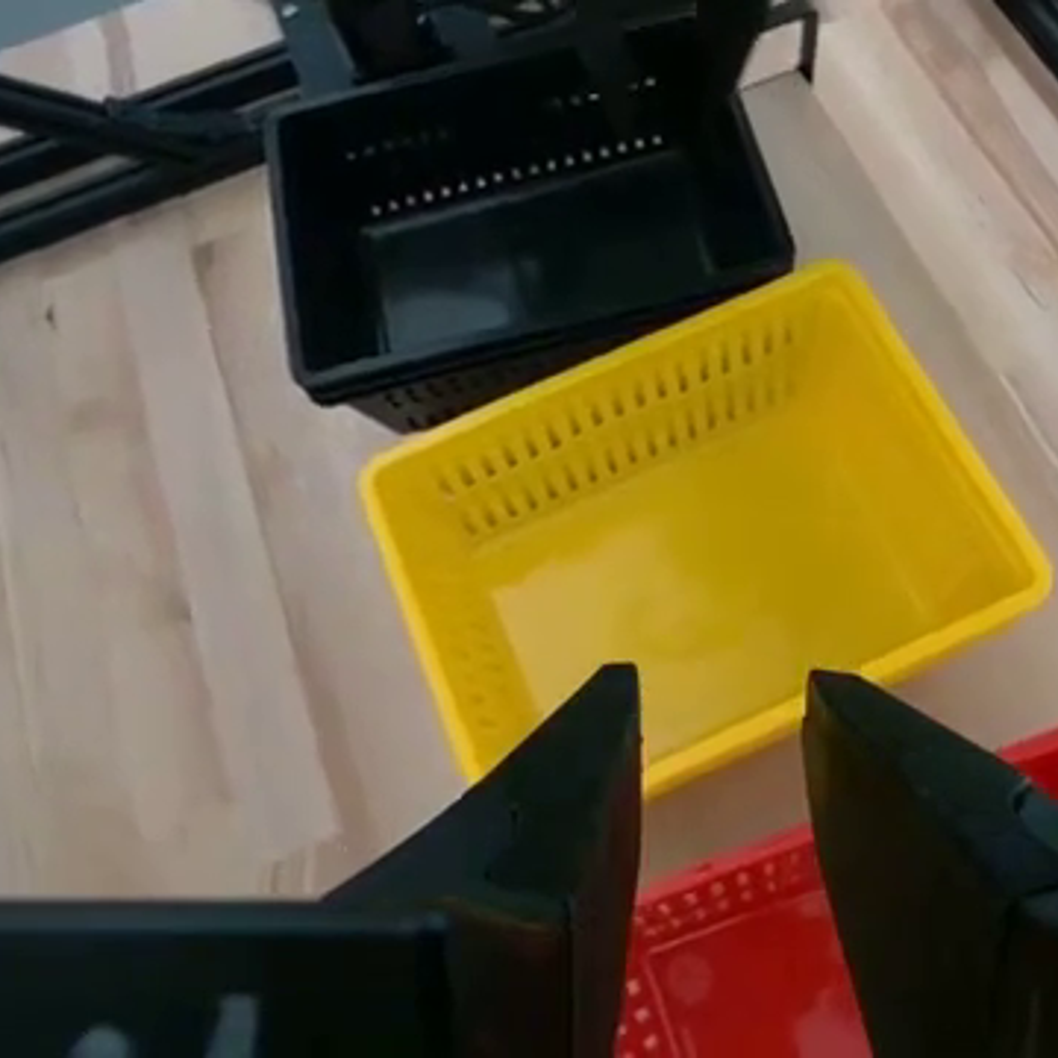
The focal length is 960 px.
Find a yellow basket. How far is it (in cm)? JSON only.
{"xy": [718, 512], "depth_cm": 31.2}
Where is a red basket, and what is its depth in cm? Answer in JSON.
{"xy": [739, 988], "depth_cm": 26.4}
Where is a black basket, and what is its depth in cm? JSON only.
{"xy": [504, 236], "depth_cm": 37.1}
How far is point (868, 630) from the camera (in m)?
0.29
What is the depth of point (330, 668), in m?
0.47
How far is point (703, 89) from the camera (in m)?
0.33
